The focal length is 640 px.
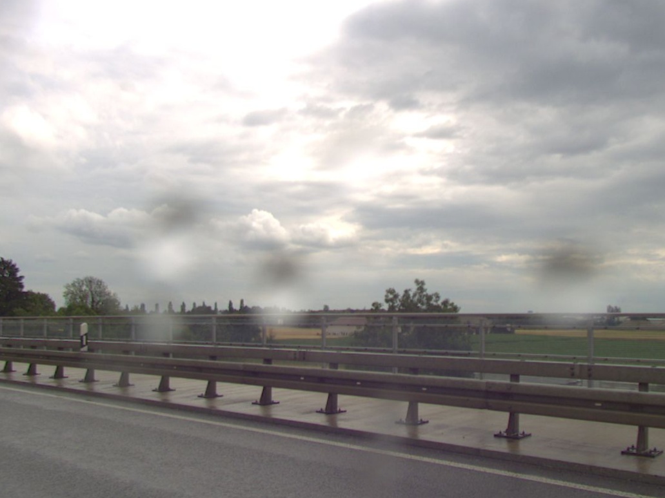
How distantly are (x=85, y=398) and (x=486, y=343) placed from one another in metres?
7.73

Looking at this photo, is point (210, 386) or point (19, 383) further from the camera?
point (19, 383)

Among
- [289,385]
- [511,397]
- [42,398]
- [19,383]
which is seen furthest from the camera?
[19,383]

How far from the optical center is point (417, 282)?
152 ft

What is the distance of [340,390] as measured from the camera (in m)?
8.15

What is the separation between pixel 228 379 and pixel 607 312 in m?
5.70

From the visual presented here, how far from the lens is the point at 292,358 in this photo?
909 centimetres

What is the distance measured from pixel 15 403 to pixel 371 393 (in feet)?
21.8

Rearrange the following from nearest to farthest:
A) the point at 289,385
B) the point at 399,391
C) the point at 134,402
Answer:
the point at 399,391 < the point at 289,385 < the point at 134,402

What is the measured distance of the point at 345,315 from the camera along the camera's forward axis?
12.8m

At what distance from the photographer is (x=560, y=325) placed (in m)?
9.89

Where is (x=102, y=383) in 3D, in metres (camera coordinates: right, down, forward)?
(-4.62, 2.64, 12.76)

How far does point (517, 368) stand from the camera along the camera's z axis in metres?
6.87

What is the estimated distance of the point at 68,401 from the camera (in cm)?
1219

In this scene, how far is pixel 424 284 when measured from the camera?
1838 inches

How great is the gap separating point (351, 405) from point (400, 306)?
3585 cm

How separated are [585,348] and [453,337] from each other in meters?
35.2

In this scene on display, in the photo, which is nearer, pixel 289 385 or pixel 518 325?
pixel 289 385

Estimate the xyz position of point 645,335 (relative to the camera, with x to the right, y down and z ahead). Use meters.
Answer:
(4.45, 1.19, 9.08)

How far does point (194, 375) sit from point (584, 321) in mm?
6060

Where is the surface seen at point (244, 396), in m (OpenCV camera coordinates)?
(-1.44, 2.35, 10.38)

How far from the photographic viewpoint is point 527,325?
10.3 m

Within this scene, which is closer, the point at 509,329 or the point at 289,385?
the point at 289,385
